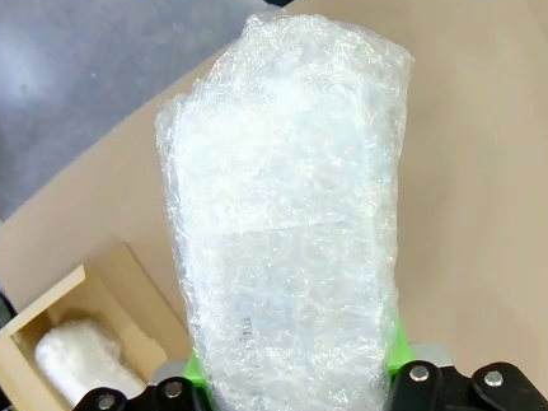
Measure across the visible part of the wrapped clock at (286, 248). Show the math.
Physical span ~ 5.5 cm
Edge pixels: (173, 242), (395, 254)
Span in the image = sqrt((395 - 173)**2 + (254 - 242)**2) = 222 px
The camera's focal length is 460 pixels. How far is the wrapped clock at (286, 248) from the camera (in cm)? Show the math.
Depth = focal length * physical span / span in the image = 460 * 5.5 / 222 = 11.4 cm
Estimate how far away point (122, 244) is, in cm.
52.0
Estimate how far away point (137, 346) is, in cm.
55.0
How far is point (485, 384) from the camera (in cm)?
9.6
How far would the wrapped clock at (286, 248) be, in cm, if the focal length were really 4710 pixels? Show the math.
Depth = focal length * physical span / span in the image = 4710 * 5.5 / 222 = 116.7 cm
